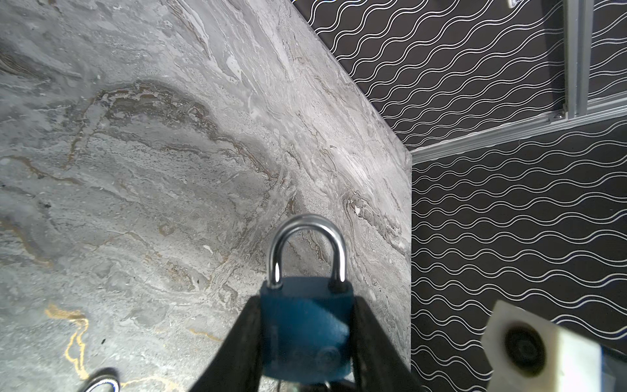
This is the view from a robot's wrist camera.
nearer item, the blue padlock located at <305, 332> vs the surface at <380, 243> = The blue padlock located at <305, 332>
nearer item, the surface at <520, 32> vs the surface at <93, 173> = The surface at <93, 173>
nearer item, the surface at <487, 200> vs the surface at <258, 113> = The surface at <258, 113>
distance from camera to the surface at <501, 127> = 26 inches
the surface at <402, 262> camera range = 24 inches
